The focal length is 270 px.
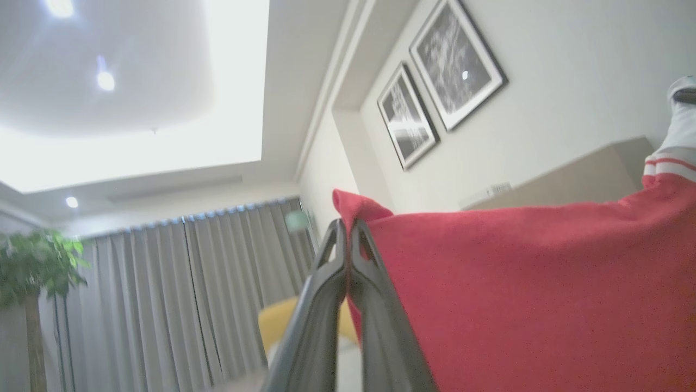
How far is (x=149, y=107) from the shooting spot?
2.106 metres

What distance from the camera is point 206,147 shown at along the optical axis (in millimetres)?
2775

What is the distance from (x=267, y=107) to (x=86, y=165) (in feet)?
6.122

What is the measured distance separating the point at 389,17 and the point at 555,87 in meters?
1.072

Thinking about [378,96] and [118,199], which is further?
[118,199]

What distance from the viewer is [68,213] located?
2965mm

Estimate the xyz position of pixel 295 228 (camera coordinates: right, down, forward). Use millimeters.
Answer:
(-664, 264, 3403)

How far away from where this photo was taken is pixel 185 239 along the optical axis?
133.63 inches

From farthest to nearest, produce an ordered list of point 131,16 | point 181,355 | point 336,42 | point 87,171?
point 181,355, point 87,171, point 336,42, point 131,16

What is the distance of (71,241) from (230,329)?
187.3 centimetres

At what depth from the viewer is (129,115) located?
6.965ft

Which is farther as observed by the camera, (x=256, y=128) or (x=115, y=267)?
(x=115, y=267)

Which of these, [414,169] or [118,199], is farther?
[118,199]

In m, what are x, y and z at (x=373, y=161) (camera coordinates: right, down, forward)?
(0.222, -0.395, 2.294)

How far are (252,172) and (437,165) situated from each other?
100.86 inches

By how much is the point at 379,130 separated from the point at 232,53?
122.2 centimetres

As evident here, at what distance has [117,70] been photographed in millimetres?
1735

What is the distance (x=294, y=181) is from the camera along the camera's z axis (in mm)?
4059

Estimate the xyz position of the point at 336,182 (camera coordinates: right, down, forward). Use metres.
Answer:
(-0.106, -0.244, 2.531)

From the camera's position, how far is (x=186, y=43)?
170.2 centimetres

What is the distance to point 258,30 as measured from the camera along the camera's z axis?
1741 millimetres

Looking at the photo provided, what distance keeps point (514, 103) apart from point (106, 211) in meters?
4.207

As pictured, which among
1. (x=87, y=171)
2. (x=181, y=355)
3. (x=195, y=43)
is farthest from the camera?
(x=181, y=355)
